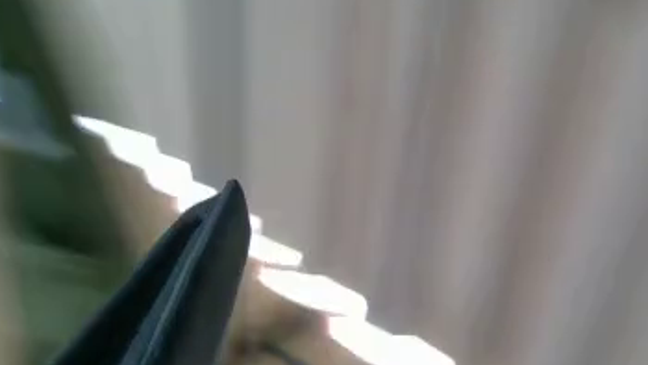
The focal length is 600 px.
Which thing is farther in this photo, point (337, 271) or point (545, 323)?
point (337, 271)

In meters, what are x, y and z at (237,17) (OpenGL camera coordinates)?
(-0.142, 0.280, -1.099)

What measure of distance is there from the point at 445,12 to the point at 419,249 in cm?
41.4

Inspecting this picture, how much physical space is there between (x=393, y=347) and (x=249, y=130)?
20.00 inches

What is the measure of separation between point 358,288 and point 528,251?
0.42m

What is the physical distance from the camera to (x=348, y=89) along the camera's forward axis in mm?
1002

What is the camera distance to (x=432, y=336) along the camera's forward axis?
1.13m

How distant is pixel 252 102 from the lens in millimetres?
1181

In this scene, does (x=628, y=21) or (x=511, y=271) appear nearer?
(x=628, y=21)

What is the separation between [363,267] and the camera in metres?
1.17

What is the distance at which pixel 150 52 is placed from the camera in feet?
4.44

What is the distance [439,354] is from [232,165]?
1.905 ft

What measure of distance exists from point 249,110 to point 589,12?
26.69 inches

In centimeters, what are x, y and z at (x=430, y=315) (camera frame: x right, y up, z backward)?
(20.0, -25.2, -110.9)

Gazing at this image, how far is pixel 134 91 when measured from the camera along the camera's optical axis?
4.763 feet

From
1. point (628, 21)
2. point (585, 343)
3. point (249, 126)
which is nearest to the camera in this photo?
point (628, 21)

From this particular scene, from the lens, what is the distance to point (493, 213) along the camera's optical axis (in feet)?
3.02

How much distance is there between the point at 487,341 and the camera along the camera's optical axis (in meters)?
1.03

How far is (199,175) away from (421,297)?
60.2 cm

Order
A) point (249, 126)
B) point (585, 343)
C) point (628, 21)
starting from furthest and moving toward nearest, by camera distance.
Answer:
point (249, 126), point (585, 343), point (628, 21)

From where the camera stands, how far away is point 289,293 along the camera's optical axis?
4.201ft

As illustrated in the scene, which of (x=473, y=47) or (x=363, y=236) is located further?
(x=363, y=236)

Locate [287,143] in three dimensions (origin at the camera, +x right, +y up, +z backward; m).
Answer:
(-0.064, 0.071, -1.178)
